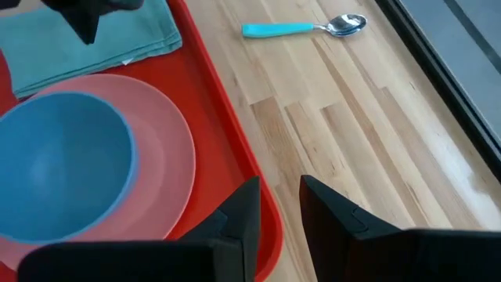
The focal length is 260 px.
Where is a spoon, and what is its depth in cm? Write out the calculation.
Location: (347, 23)
Opposite edges: (244, 35), (365, 23)
Apparent size = √((365 - 244)² + (35 - 23)²) = 122 px
True size ≈ 19.2 cm
Depth = focal length × true size / apparent size = 260 × 19.2 / 122 = 40.9 cm
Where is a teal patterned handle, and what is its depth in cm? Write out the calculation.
Location: (256, 30)
Opposite edges: (242, 30), (313, 29)
Apparent size = √((313 - 242)² + (30 - 29)²) = 71 px
True size ≈ 11.3 cm
Depth = focal length × true size / apparent size = 260 × 11.3 / 71 = 41.4 cm
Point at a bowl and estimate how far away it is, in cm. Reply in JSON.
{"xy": [68, 153], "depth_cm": 31.2}
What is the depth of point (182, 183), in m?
0.315
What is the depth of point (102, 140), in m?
0.310
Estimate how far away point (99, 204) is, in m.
0.301
